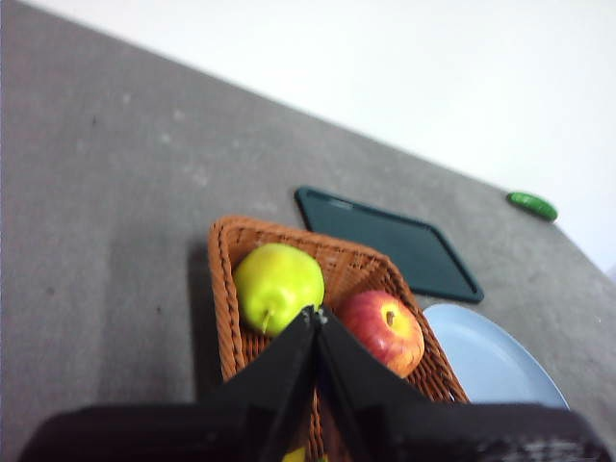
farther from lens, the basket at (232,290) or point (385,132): point (385,132)
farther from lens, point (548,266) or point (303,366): point (548,266)
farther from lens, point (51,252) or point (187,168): point (187,168)
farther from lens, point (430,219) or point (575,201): point (575,201)
